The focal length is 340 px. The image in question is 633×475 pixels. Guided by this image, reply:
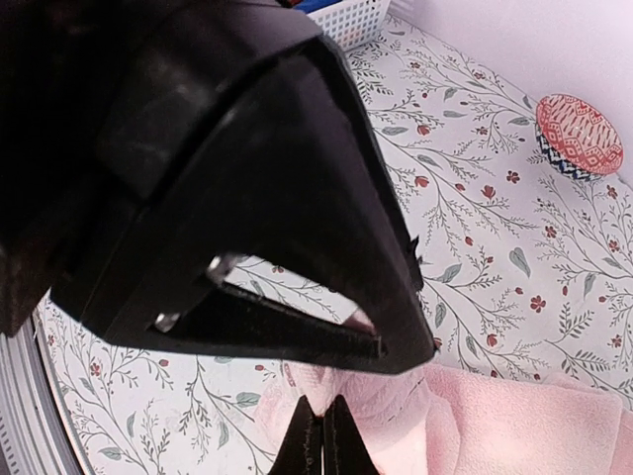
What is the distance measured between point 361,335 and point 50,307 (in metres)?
0.441

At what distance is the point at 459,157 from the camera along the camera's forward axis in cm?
34.7

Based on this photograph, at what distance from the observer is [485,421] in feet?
0.764

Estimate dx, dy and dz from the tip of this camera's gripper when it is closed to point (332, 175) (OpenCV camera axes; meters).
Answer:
(0.001, -0.060, -0.048)

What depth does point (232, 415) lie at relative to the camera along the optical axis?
0.265 metres

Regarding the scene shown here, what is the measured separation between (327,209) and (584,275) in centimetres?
35.3

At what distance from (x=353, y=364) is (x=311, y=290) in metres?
0.221

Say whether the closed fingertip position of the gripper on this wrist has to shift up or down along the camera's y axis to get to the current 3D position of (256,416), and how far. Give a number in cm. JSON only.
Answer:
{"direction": "down", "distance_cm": 10.5}

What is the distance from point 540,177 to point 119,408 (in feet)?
1.710

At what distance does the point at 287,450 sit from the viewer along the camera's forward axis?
0.210 ft

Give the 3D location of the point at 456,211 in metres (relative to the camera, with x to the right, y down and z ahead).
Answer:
(0.139, -0.024, 0.320)

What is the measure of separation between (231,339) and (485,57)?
501 mm

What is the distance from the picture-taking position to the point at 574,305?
0.852ft

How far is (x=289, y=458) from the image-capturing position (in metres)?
0.061

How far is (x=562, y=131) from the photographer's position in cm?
32.6

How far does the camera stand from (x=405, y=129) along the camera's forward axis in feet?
1.223

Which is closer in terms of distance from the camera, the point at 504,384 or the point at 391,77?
the point at 504,384

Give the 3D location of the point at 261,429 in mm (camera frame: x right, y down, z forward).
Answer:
(-49, 169, 257)

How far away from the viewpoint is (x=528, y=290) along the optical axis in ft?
0.902

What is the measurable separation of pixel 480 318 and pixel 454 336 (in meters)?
0.030

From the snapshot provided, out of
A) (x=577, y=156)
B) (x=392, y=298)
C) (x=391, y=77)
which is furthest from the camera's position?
(x=391, y=77)

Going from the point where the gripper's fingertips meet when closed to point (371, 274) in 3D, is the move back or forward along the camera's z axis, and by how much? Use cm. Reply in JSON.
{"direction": "back", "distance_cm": 3.2}

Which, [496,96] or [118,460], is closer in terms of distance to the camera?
[118,460]

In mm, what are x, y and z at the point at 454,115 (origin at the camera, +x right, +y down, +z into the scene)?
(167, -147, 373)

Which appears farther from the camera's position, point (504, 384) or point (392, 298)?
point (504, 384)

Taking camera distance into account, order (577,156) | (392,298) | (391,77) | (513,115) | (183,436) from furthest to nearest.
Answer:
(391,77) > (513,115) > (577,156) > (183,436) > (392,298)

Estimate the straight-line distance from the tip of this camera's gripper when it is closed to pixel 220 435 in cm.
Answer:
22.6
